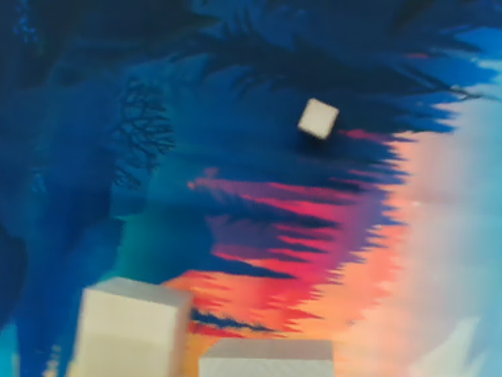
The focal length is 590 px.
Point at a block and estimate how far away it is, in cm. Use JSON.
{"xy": [320, 114], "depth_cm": 40.4}
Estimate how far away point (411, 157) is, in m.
0.423
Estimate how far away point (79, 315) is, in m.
0.445
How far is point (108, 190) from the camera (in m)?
0.435
